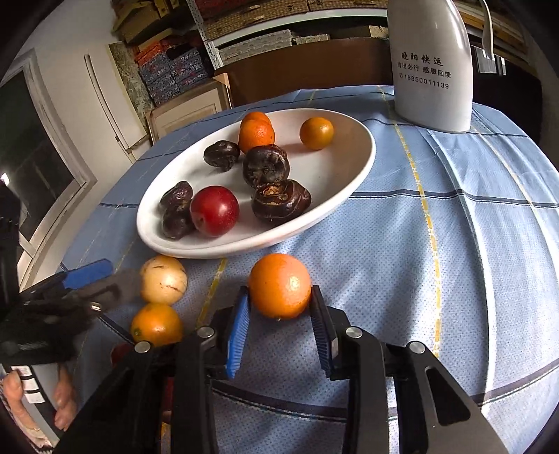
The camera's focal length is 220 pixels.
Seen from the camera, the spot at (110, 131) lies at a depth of 899 mm.
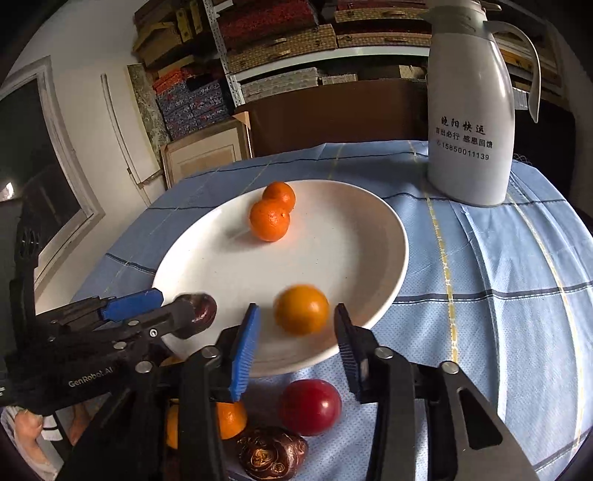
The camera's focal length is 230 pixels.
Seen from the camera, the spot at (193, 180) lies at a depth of 557 mm.
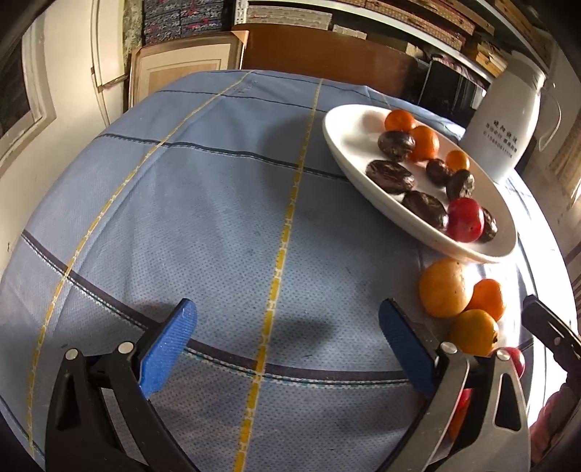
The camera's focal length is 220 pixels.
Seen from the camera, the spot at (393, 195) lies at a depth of 169 mm.
